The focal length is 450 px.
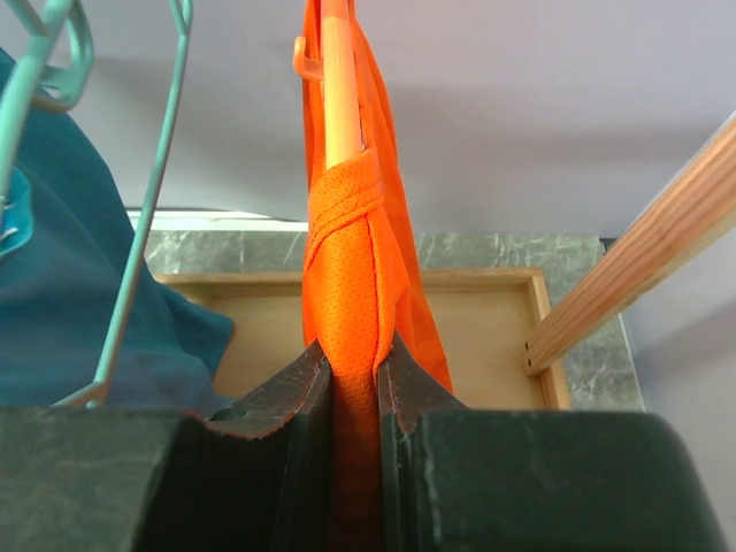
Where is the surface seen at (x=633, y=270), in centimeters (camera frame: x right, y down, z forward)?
(20.5, -0.2, 35.9)

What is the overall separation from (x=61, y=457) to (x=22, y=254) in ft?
1.027

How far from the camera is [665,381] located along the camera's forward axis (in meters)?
0.594

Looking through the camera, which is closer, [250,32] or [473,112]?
[250,32]

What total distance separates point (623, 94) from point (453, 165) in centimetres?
20.6

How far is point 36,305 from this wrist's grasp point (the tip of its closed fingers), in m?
0.236

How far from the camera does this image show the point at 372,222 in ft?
0.367

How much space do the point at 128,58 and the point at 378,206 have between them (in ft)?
1.658

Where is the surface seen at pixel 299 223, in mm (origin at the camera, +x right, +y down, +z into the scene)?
(-125, -81, 731)

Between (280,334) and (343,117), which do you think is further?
(280,334)

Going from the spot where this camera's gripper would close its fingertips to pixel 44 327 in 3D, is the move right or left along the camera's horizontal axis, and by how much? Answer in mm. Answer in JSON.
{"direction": "left", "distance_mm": 198}

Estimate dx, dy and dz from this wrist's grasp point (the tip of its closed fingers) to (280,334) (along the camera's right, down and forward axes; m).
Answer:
(-0.130, 0.065, 0.479)

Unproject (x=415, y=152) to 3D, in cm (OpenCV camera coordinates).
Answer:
(4.9, -15.5, 57.7)

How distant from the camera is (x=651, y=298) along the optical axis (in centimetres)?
63.4

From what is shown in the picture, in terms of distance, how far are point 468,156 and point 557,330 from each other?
0.795 feet

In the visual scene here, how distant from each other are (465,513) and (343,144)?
10.7 centimetres

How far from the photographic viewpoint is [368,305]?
0.105 metres

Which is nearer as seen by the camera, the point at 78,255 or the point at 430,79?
the point at 78,255

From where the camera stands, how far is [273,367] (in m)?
0.608

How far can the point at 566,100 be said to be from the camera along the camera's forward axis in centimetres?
49.4

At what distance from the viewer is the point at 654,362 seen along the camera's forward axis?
616mm

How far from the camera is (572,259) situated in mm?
700

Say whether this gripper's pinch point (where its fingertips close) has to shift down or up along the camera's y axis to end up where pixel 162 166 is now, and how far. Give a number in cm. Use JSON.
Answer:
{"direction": "up", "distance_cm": 8.1}

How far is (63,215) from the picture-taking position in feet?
1.170

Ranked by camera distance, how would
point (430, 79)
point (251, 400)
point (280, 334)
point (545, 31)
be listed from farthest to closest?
1. point (280, 334)
2. point (430, 79)
3. point (545, 31)
4. point (251, 400)

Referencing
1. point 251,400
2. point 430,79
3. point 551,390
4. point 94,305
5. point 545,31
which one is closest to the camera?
point 251,400

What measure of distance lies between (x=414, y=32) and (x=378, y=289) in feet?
1.327
